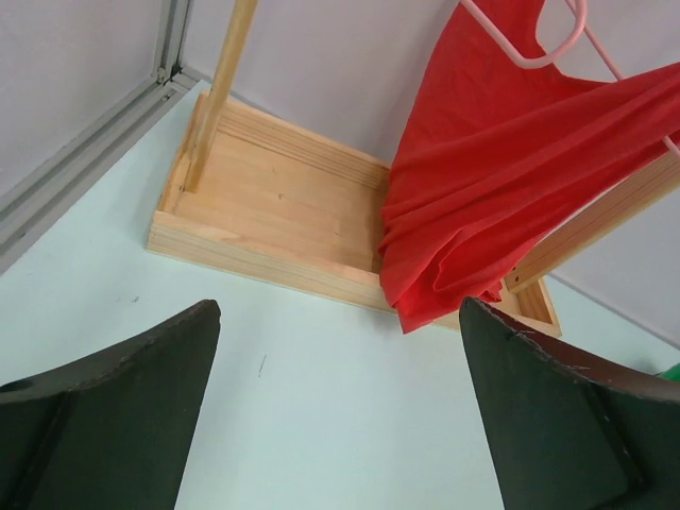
> In this photo, does the point at [649, 210] lie less than 40 centimetres from the point the shot was taken from?
No.
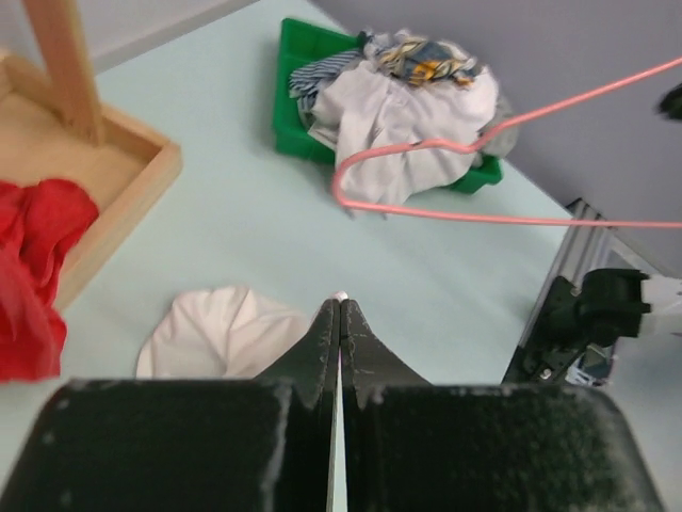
> In this photo, does the point at [119, 84] lie less than 29 centimetres from the point the shot was taken from?
No.
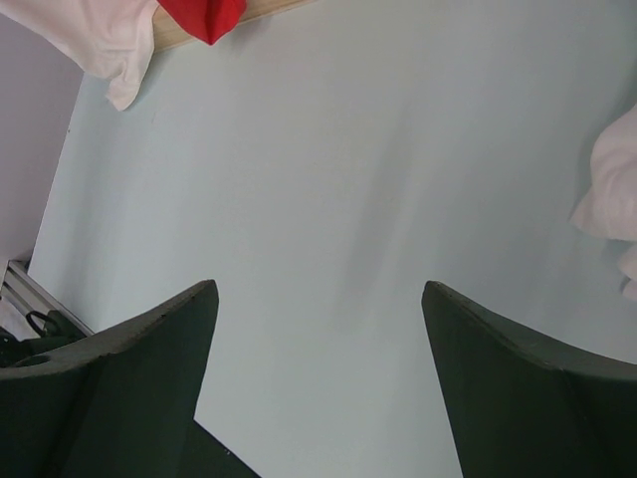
> In this photo, does the point at [572, 215] lie less than 60 centimetres from the point the shot was taken from?
Yes.
